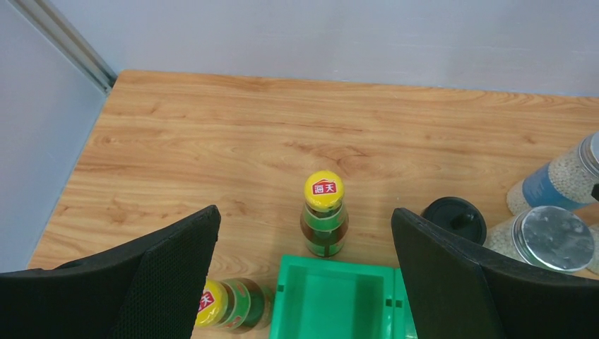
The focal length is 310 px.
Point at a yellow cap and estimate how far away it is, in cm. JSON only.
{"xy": [323, 187], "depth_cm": 24.3}
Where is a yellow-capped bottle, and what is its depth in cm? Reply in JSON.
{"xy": [323, 220], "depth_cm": 26.9}
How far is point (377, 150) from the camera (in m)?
0.46
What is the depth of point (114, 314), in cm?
6.7
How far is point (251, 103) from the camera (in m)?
0.52
